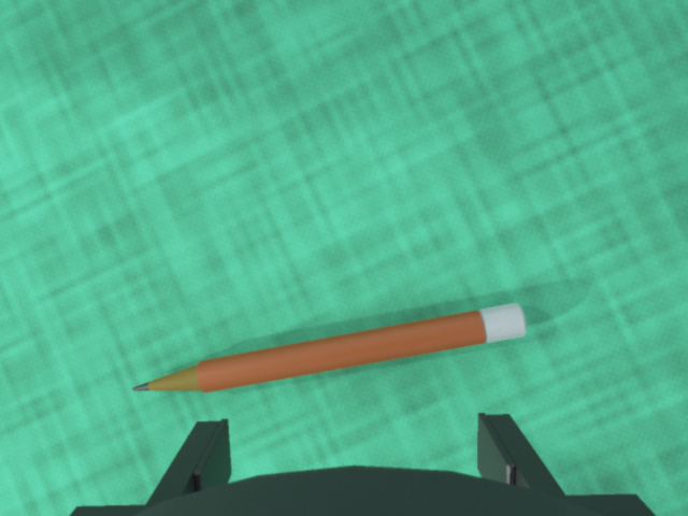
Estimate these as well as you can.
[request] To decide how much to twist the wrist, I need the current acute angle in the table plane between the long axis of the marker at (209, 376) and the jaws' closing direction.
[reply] 9 deg
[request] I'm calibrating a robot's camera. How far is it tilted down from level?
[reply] 85 deg
